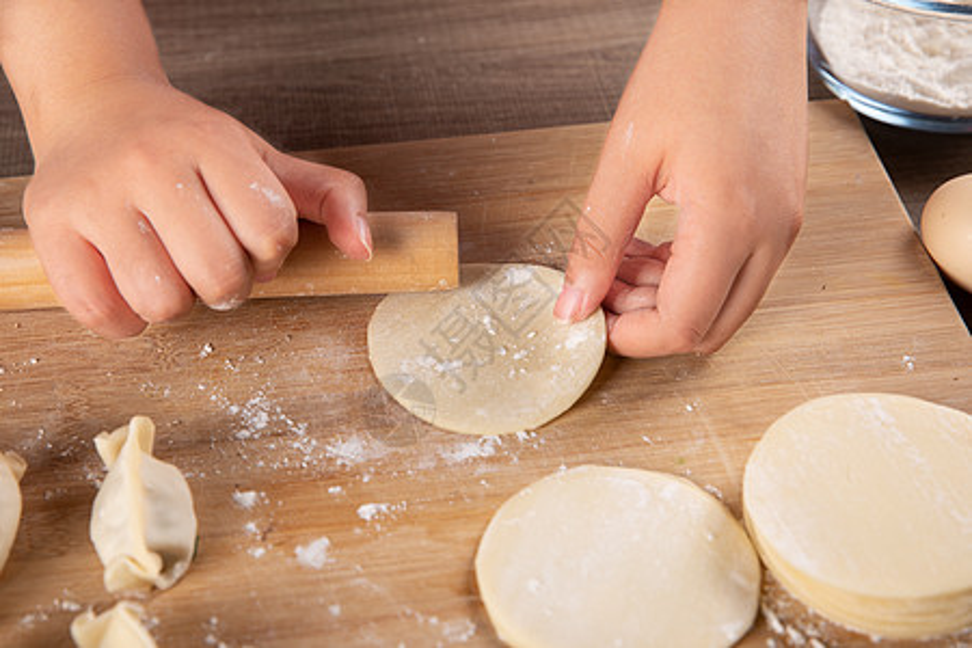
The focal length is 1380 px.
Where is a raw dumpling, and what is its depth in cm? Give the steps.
Pixel: (141, 513)
Opposite edges: (130, 422), (150, 588)
Span in pixels = √((150 - 130)² + (588 - 422)²) = 167 px
True span ≈ 5.4 cm
Distance from the camera = focal length · true span / span in pixels = 1380 · 5.4 / 167 = 44.6 cm
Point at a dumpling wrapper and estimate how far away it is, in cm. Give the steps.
Pixel: (484, 351)
Opposite edges: (368, 353), (603, 348)
Span in pixels = √((603 - 368)² + (353 - 348)²) = 235 px
True span ≈ 8.6 cm
Distance from the camera = focal length · true span / span in pixels = 1380 · 8.6 / 235 = 50.5 cm
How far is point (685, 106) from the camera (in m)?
0.471
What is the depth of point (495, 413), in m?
0.484
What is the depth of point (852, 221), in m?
0.552
